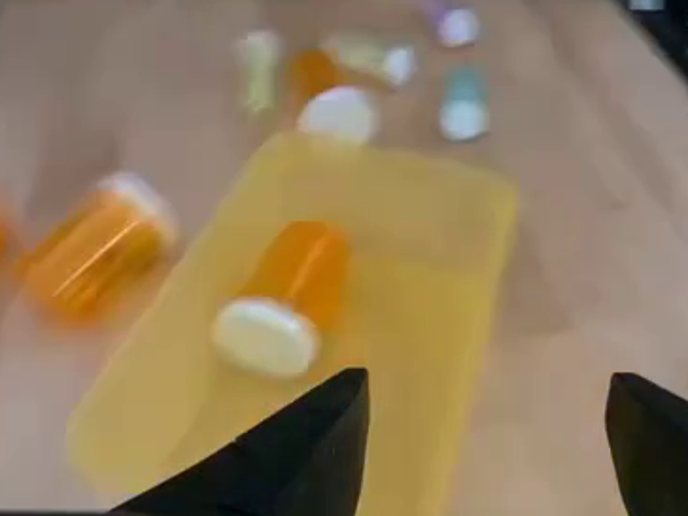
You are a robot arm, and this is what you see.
Estimate the real-world distance between the spot at (641, 205) and the spot at (598, 212).
A) 2.1 centimeters
B) 3.2 centimeters
B
Estimate the real-world distance between the spot at (148, 465) and the spot at (188, 367).
A) 4.3 centimeters
B) 9.0 centimeters
A
Estimate the real-world distance between the spot at (545, 86) and the spot at (341, 441).
A) 44.2 centimeters
B) 266.7 centimeters
C) 80.5 centimeters
D) 146.5 centimeters
A
Estimate the distance between the camera and the spot at (545, 86).
A) 86.0 centimeters
B) 46.7 centimeters
C) 25.4 centimeters
B
Please tell me the depth of the spot at (641, 205) as seen from the camera.
A) 37.7 centimeters
B) 81.9 centimeters
A
